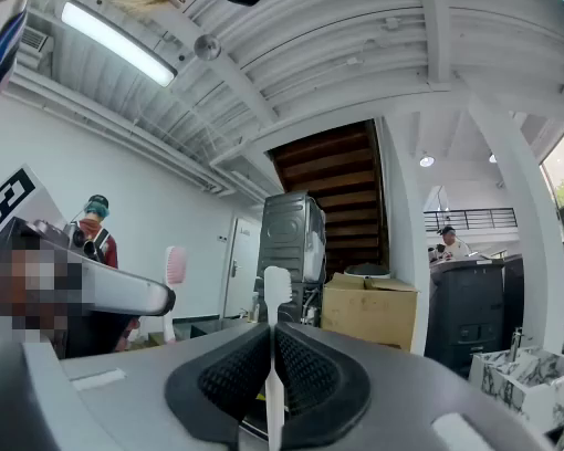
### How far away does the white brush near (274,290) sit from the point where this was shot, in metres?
Along the camera's viewing axis, the white brush near (274,290) is 0.117 m out.

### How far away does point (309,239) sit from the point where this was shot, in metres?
Along the camera's viewing axis, point (309,239) is 1.497 m out.

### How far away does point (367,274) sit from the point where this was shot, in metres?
Along the camera's viewing axis, point (367,274) is 1.640 m out.

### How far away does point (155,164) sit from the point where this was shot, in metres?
Along the camera's viewing axis, point (155,164) is 2.146 m out.

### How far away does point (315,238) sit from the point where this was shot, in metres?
Along the camera's viewing axis, point (315,238) is 1.569 m out.

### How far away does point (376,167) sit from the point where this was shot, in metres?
Along the camera's viewing axis, point (376,167) is 1.875 m out.

